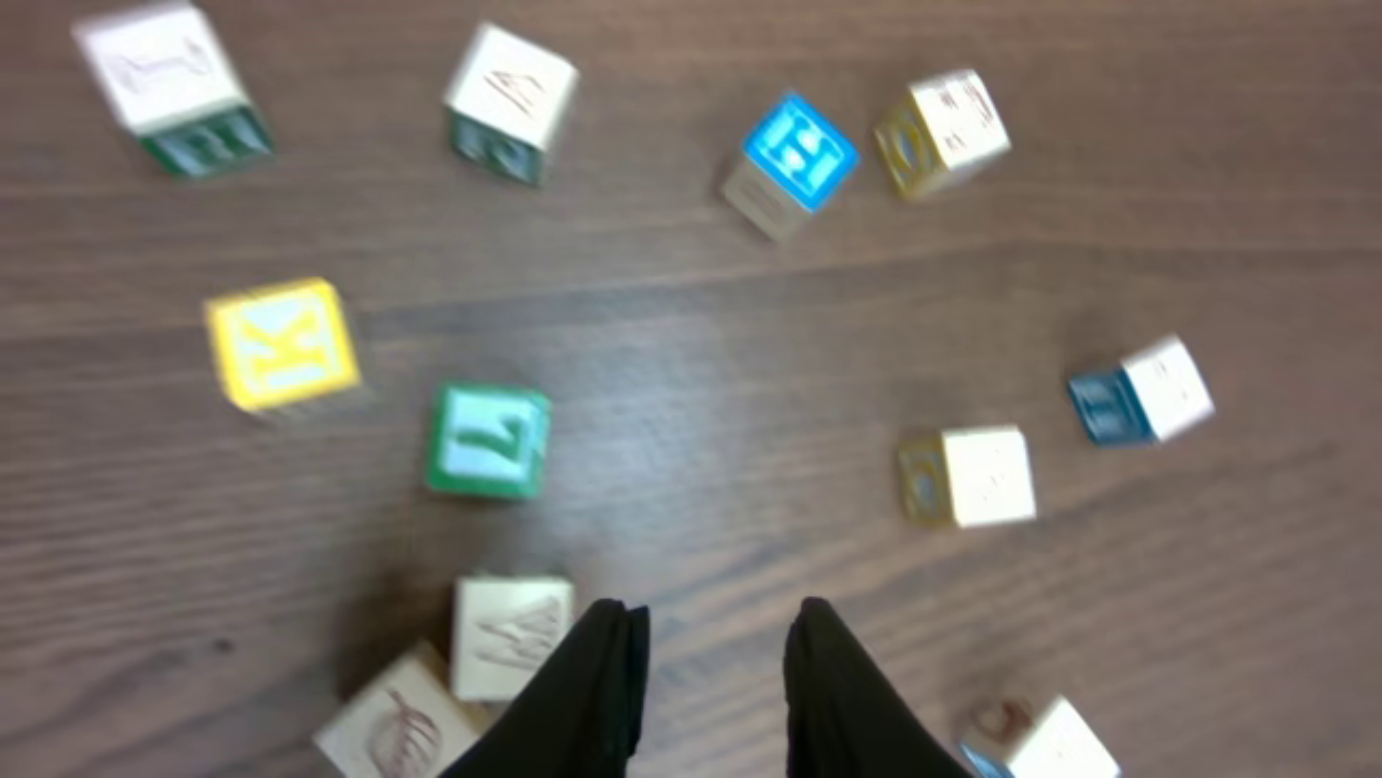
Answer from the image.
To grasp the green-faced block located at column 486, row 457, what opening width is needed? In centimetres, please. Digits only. 3.0
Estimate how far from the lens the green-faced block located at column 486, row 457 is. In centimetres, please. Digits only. 19.1
